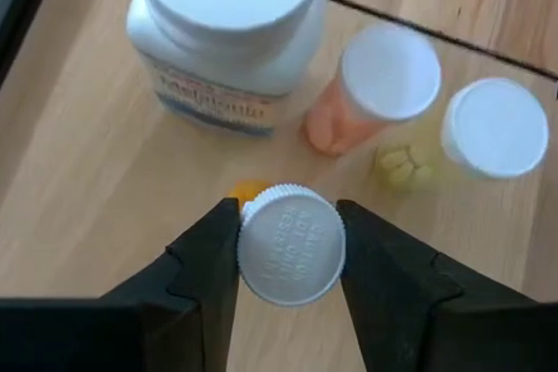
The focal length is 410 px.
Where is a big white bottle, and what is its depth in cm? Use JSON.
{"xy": [226, 13], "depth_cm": 8.1}
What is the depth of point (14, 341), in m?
0.034
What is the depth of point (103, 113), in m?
0.155
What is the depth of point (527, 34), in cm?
21.5
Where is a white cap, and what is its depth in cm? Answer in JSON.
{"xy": [488, 132], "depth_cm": 10.7}
